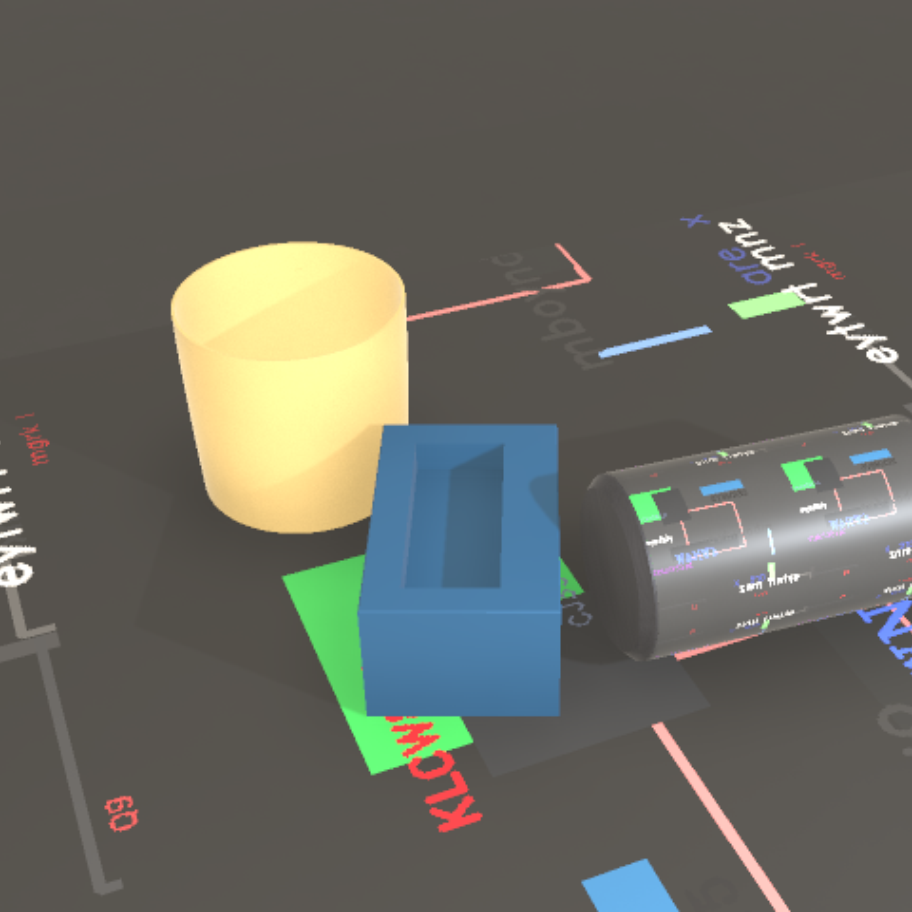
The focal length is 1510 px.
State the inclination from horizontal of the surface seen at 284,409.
Approx. 89 degrees
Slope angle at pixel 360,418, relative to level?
Approx. 88 degrees
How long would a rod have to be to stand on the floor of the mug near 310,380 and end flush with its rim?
Approx. 79 mm
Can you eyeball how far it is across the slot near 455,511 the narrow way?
Approx. 33 mm
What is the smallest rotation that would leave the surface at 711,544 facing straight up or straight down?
Approx. 45 degrees
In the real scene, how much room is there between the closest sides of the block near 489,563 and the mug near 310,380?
Approx. 7 mm
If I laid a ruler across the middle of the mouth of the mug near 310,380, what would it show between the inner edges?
Approx. 86 mm
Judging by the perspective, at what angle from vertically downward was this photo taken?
Approx. 54 degrees
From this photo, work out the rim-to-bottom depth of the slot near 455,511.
Approx. 12 mm
